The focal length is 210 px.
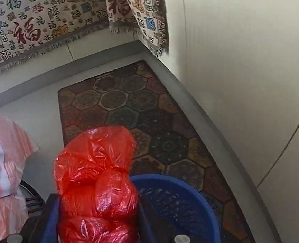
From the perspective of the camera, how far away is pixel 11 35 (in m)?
0.721

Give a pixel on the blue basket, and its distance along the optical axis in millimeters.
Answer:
(184, 208), 397 millimeters

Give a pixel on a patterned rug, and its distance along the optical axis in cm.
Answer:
(136, 104), 87.3 cm

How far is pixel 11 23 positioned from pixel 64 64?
344mm

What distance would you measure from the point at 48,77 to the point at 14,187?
73.9cm

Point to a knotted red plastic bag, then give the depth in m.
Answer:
(97,180), 0.104 m

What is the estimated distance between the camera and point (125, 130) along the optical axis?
13.4 cm

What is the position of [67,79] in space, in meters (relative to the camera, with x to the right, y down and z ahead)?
(-0.419, -0.228, 1.040)

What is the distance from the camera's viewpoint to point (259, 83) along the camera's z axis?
0.384m

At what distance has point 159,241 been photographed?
75mm

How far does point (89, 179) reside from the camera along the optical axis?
0.104 m

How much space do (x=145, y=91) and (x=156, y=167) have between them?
378 mm

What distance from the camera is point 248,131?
1.556ft

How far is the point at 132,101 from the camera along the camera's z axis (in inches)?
34.85

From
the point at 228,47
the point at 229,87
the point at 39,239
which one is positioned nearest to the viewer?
the point at 39,239

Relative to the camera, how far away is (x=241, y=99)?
1.526 ft

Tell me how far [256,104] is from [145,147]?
42.0 cm

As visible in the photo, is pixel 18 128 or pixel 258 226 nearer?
pixel 258 226

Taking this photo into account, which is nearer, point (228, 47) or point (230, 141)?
point (228, 47)

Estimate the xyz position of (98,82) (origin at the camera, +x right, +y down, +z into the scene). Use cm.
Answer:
(-23.8, -18.9, 99.2)
